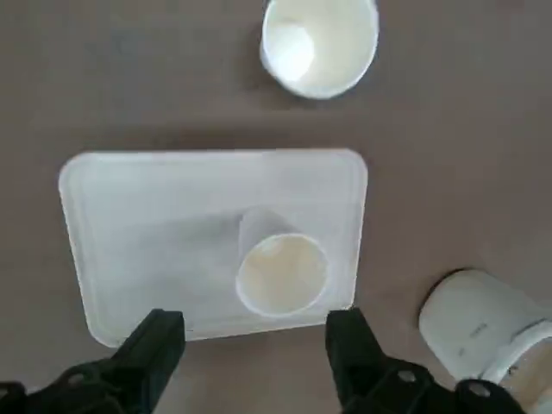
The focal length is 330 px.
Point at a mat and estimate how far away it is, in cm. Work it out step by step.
Position in the image: (155, 216)
Endpoints: (72, 250), (360, 246)
Span in pixels = √((360 − 72)² + (250 − 246)²) = 288 px
True span ≈ 30.7 cm
Distance from the camera = focal length × true span ÷ span in pixels = 330 × 30.7 ÷ 288 = 35.2 cm
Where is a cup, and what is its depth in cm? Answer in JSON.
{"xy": [319, 44], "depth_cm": 30.2}
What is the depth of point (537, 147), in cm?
40.5
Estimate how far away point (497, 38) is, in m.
0.351
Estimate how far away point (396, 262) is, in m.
0.419
